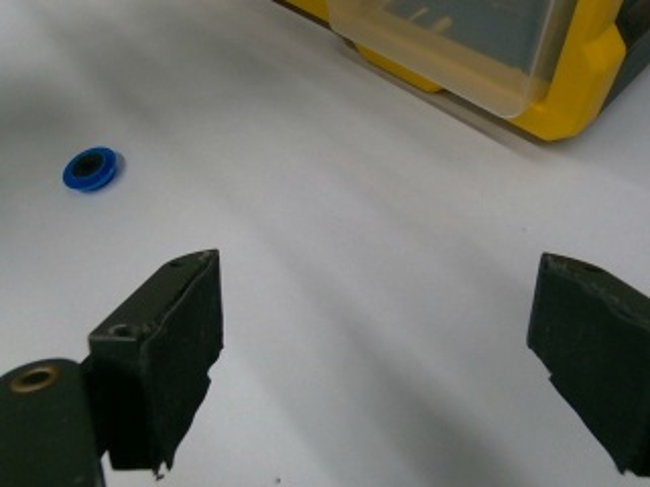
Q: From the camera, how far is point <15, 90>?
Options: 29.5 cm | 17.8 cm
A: 29.5 cm
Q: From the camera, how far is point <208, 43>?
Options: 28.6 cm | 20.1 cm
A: 28.6 cm
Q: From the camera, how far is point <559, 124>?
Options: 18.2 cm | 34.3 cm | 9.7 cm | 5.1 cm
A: 18.2 cm
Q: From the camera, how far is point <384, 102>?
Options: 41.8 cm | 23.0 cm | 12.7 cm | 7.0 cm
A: 23.0 cm
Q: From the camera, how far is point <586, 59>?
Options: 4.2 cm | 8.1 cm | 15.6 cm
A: 15.6 cm
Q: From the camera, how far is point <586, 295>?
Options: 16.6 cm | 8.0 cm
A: 8.0 cm
